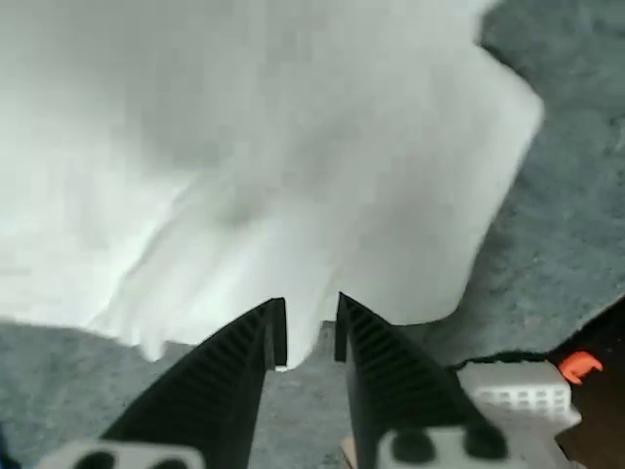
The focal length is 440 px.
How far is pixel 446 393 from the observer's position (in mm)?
90

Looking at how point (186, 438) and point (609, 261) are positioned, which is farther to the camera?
point (609, 261)

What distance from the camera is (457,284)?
0.630 feet

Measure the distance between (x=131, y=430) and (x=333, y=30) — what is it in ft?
0.369

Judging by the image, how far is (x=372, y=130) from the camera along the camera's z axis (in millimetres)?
147

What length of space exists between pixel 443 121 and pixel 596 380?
0.609 ft

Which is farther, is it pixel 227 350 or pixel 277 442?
pixel 277 442

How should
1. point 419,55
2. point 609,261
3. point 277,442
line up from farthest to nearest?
1. point 277,442
2. point 609,261
3. point 419,55

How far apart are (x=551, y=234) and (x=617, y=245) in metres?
0.036

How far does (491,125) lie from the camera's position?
0.152m

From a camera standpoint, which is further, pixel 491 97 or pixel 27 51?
pixel 491 97

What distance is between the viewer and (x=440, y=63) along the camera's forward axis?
13.7 cm

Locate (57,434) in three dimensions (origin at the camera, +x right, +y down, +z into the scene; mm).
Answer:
(-120, 93, 208)

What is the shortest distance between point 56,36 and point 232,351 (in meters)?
0.095

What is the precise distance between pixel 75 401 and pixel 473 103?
8.02 inches

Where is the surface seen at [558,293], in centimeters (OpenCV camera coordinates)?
(11.4, 2.6, 20.4)

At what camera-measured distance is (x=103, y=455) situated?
0.236 ft

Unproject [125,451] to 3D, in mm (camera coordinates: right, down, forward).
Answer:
(-30, 35, 73)

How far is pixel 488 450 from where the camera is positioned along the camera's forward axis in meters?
0.073

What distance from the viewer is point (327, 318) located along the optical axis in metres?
0.192

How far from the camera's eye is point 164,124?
0.136 metres

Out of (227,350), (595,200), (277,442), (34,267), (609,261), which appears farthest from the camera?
(277,442)
